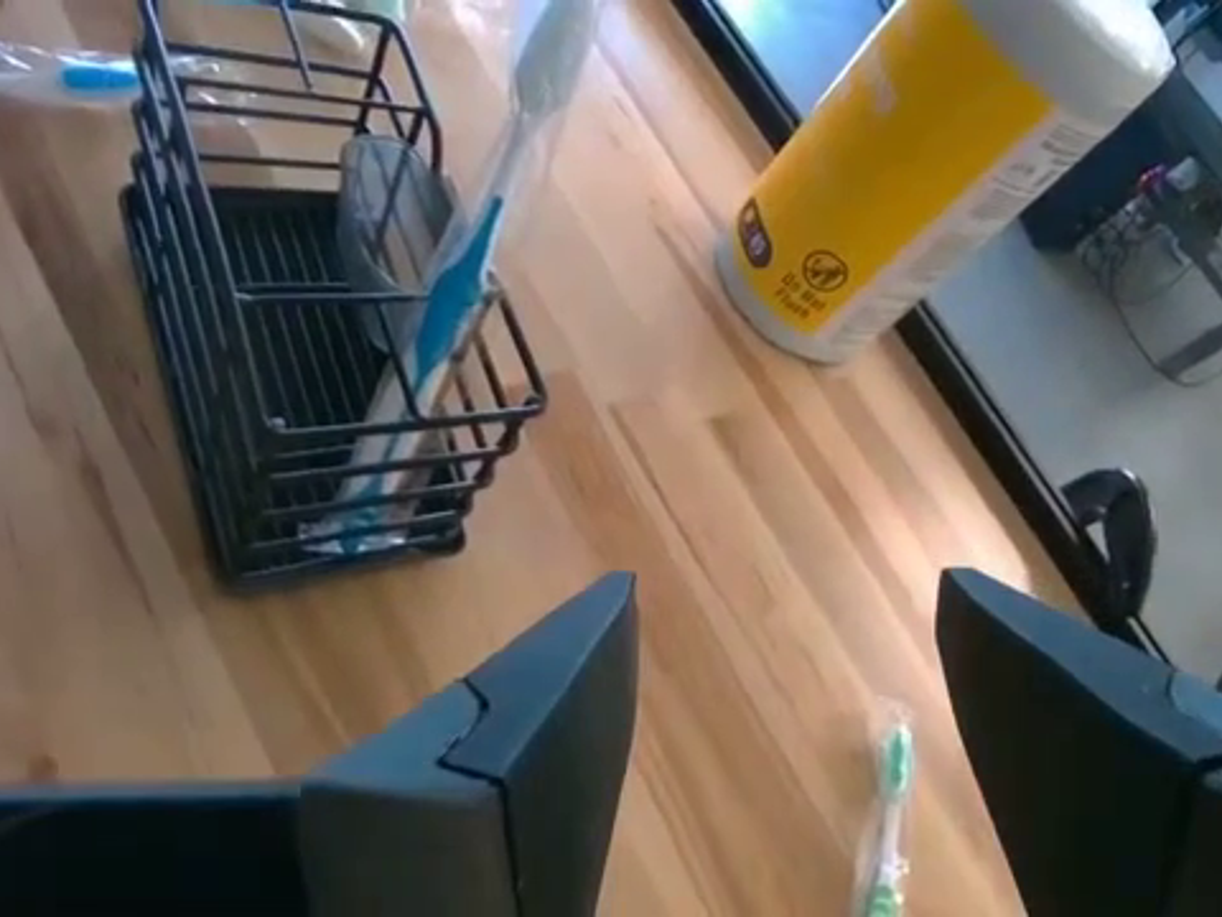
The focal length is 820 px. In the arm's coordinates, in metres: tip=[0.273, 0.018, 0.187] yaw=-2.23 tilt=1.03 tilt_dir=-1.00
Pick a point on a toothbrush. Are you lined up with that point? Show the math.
Toothbrush: at (558, 42)
Spot straight below the gripper: (450, 818)
Error right in the picture: about -0.042 m (as if seen from straight overhead; perspective puts the point's pixel right of the landing spot)
Error up in the picture: about 0.137 m
Picture right, in the arm's axes = (cos(yaw), sin(yaw)) = (cos(-2.23), sin(-2.23)) = (-0.612, -0.790)
Picture up, in the arm's axes = (-sin(yaw), cos(yaw)) = (0.790, -0.612)
Move = error right * picture right + error up * picture up = -0.042 * (-0.612, -0.790) + 0.137 * (0.790, -0.612) = (0.134, -0.051) m
Goal = tip + move = (0.273, 0.018) + (0.134, -0.051) = (0.407, -0.033) m
Length of the move = sqrt(0.134^2 + (-0.051)^2) = 0.143 m
Lined up (within 0.02 m)? 0.143 >= 0.02, so no
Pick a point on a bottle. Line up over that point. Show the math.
Bottle: at (989, 87)
Spot straight below the gripper: (450, 818)
Error right in the picture: about 0.126 m
Error up in the picture: about 0.258 m
Picture right, in the arm's axes = (cos(yaw), sin(yaw)) = (cos(-2.23), sin(-2.23)) = (-0.612, -0.790)
Picture up, in the arm's axes = (-sin(yaw), cos(yaw)) = (0.790, -0.612)
Move = error right * picture right + error up * picture up = 0.126 * (-0.612, -0.790) + 0.258 * (0.790, -0.612) = (0.127, -0.257) m
Goal = tip + move = (0.273, 0.018) + (0.127, -0.257) = (0.400, -0.239) m
Length of the move = sqrt(0.127^2 + (-0.257)^2) = 0.287 m
Lined up before moving (within 0.02 m)? 0.287 >= 0.02, so no
